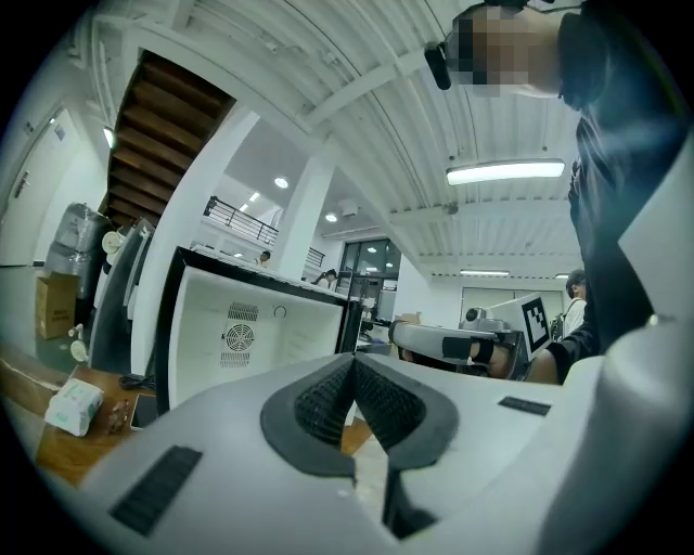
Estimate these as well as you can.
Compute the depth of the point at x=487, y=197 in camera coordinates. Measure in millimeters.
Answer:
1760 millimeters.
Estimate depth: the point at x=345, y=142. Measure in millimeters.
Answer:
1593 millimeters.
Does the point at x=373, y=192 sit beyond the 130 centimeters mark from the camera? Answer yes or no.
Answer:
Yes.
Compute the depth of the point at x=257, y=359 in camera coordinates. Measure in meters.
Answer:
0.46 meters.
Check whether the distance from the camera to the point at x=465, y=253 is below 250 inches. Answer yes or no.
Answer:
Yes.
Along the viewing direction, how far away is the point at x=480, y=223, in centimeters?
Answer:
233 centimeters.
